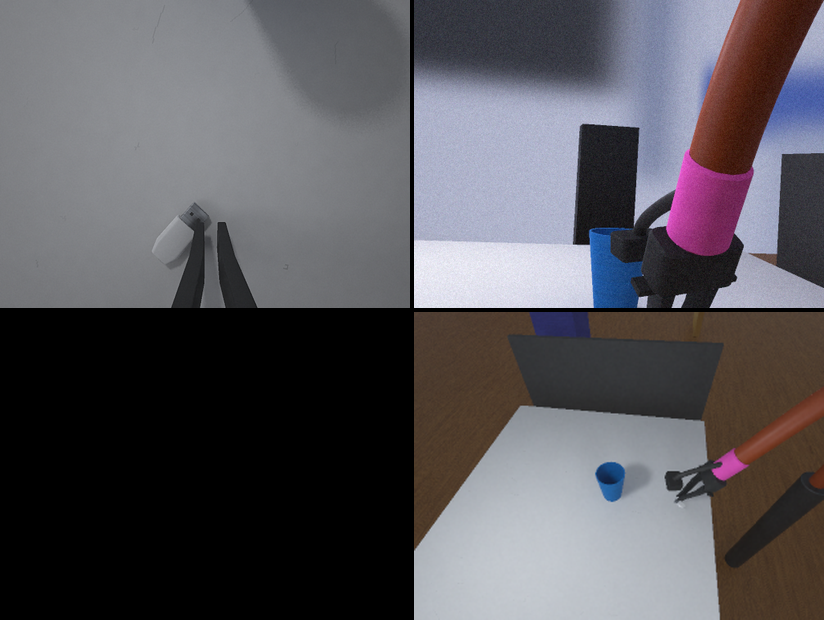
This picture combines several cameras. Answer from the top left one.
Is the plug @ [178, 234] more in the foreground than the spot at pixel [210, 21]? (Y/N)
Y

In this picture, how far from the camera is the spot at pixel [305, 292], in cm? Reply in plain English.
That's 10.5 centimeters.

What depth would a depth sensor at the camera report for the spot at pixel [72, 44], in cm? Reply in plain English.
It's 10.7 centimeters away.

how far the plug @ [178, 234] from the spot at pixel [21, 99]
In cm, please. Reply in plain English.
Roughly 12.4 centimeters.

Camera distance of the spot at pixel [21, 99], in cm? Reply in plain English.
It's roughly 10.1 centimeters from the lens.

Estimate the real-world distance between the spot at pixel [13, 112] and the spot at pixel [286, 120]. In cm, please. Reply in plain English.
About 17.0 centimeters apart.

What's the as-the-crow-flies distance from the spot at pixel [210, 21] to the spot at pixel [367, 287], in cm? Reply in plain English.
Just about 20.4 centimeters.

